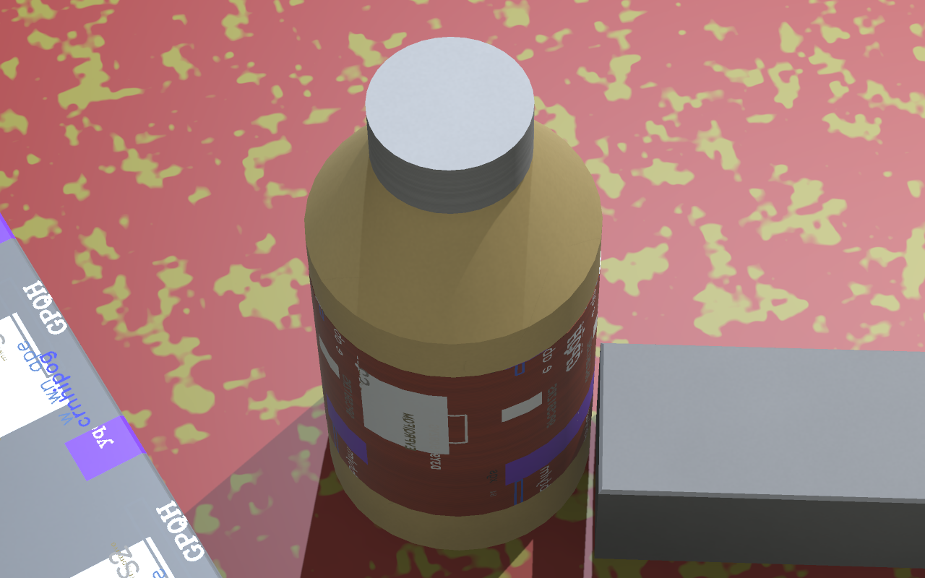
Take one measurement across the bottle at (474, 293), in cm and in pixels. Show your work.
Actual span: about 5.5 cm
Edge pixels: (311, 287), (597, 299)
Span in the image = sqrt((597 - 311)^2 + (299 - 287)^2) = 286 px
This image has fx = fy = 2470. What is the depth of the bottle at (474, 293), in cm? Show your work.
Depth = focal length * actual span / span in the image = 2470 * 5.5 / 286 = 47.5 cm
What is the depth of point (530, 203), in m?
0.448
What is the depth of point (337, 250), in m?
0.456
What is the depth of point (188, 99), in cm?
58.6
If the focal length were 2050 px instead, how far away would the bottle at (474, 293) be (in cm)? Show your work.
Depth = focal length * actual span / span in the image = 2050 * 5.5 / 286 = 39.4 cm
